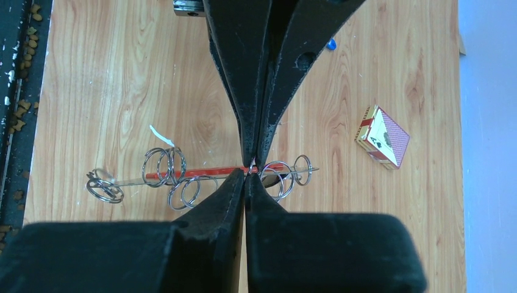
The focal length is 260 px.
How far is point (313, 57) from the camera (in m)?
0.103
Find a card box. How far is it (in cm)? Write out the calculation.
Position in the image: (382, 135)
Opposite edges: (362, 119), (403, 157)
Size in the image = √((403 − 362)² + (157 − 119)²) = 56 px
True size ≈ 9.5 cm
Depth = focal length × true size ÷ size in the image = 260 × 9.5 ÷ 56 = 44.1 cm
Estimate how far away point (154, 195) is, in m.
0.278
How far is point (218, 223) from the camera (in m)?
0.078
